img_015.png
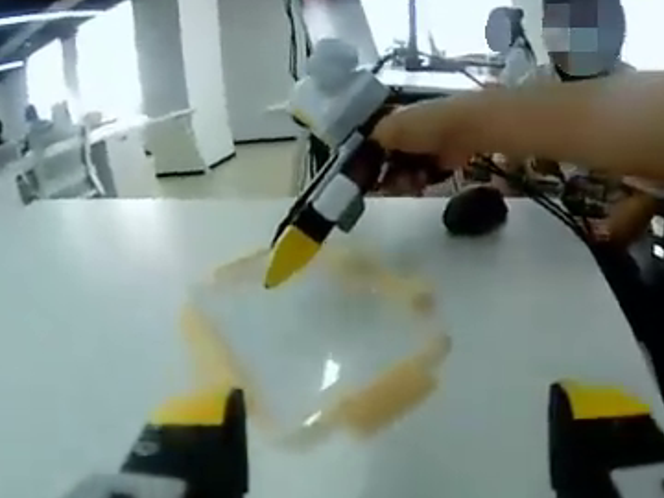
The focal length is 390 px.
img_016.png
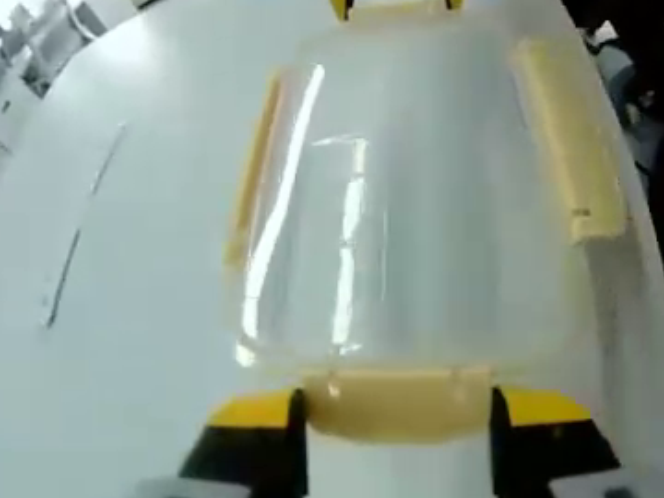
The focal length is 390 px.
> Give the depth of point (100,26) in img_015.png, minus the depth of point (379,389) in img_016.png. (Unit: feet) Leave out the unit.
13.1
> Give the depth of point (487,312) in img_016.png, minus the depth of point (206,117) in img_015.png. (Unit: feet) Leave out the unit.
-12.3
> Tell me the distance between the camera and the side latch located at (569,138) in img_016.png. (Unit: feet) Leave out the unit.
0.4
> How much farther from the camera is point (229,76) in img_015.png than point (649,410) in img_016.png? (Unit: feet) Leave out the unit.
14.0
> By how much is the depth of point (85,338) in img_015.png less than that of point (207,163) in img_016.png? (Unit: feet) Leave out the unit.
0.2
